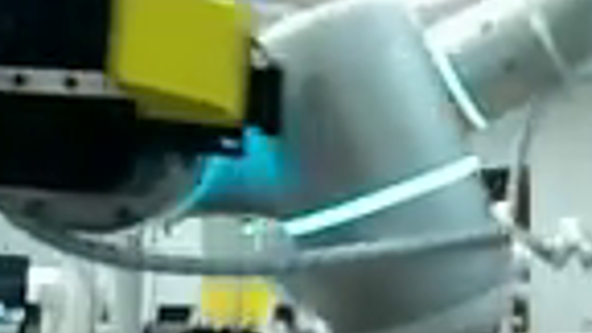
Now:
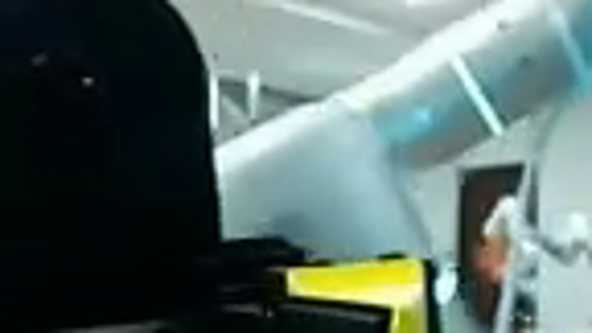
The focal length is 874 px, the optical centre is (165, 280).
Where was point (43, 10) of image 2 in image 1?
moved
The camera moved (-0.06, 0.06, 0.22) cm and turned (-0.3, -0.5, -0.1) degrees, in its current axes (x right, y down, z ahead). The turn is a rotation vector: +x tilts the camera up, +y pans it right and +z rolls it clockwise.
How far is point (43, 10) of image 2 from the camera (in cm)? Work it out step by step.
Same point in image 1: it moved, so can't triangulate
Estimated depth ≈ 20.5 cm
